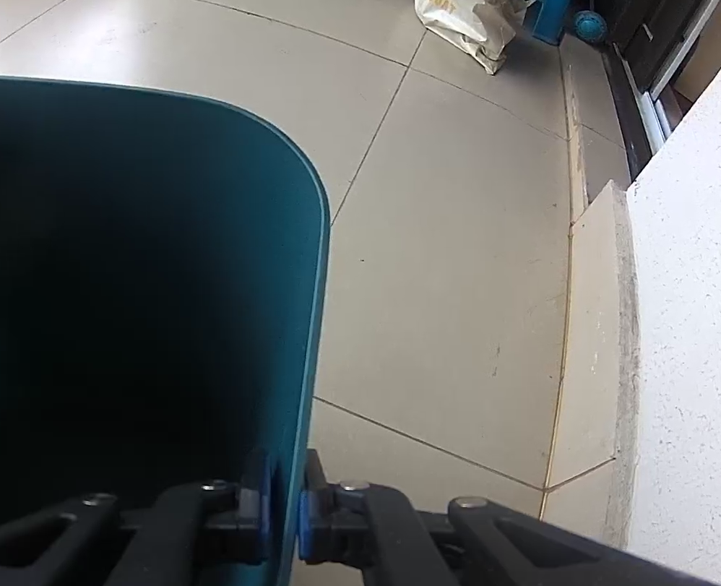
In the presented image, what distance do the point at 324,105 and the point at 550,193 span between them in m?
0.33

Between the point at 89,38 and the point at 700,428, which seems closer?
the point at 700,428

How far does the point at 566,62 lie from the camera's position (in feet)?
3.13

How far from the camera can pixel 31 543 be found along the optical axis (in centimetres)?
6.4

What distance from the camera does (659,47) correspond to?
2.737 feet

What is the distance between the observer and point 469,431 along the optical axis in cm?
46.4

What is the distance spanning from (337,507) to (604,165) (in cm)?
76.4

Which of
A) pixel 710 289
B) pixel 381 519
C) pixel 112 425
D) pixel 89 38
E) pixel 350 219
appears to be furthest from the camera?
pixel 89 38

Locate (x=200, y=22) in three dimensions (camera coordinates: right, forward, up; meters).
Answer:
(-0.232, 0.735, 0.427)

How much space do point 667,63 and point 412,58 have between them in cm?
49.3

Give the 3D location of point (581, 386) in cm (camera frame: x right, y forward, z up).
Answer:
(21.8, 49.2, -8.6)

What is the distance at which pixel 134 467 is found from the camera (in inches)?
11.70

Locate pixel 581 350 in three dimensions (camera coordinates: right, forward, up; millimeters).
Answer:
(229, 522, -54)

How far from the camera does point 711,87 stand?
44.8 cm

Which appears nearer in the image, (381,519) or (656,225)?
(381,519)

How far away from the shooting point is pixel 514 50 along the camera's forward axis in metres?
0.97

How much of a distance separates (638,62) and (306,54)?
2.183 ft

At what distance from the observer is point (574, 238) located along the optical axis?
65.6cm

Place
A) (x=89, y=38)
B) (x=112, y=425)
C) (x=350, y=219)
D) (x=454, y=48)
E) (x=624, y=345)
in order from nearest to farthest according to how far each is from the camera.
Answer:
(x=112, y=425), (x=624, y=345), (x=350, y=219), (x=89, y=38), (x=454, y=48)

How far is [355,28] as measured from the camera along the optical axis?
2.736 feet

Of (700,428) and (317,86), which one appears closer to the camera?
(700,428)

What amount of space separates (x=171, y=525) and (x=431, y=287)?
483 millimetres

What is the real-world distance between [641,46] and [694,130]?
0.60 meters
